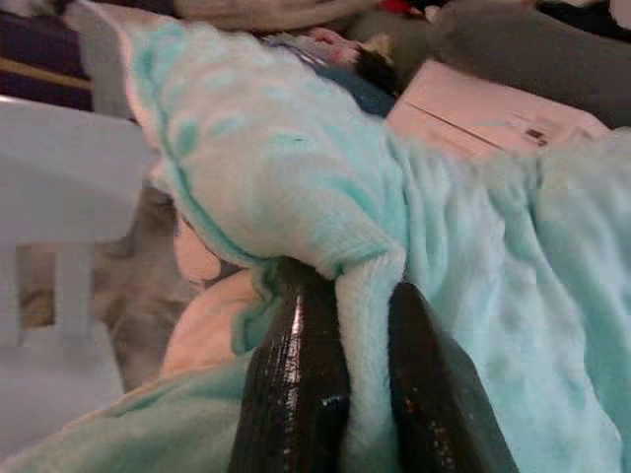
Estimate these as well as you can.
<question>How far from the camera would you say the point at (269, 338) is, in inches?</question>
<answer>about 2.7 inches</answer>
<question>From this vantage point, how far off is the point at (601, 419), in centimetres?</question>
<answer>about 9.8 centimetres</answer>
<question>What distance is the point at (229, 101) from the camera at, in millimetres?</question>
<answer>about 111 millimetres</answer>
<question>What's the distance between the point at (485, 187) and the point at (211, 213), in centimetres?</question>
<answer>about 10.3 centimetres</answer>
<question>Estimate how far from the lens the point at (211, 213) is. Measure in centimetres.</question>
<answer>about 9.1 centimetres</answer>
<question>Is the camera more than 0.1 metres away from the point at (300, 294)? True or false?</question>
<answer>false</answer>
